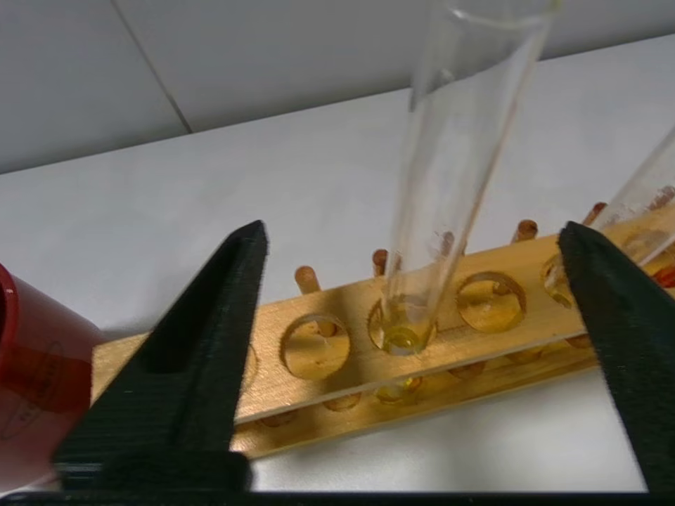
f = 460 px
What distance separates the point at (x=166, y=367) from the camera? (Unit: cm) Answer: ~7.9 cm
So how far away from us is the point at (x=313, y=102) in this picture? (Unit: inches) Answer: ~13.0 in
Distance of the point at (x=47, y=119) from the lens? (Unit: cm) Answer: ~31.0 cm
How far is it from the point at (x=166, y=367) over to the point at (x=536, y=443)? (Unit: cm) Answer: ~18.4 cm
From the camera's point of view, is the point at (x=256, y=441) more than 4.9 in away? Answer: Yes
